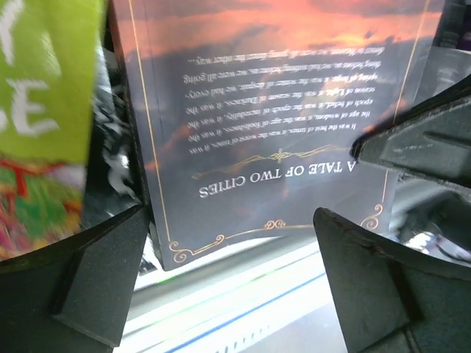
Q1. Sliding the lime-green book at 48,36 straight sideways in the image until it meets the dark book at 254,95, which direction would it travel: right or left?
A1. right

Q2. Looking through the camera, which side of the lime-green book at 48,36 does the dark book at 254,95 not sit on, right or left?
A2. left

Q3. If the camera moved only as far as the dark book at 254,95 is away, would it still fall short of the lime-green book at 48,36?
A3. no

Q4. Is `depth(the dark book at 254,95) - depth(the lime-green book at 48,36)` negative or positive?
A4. positive

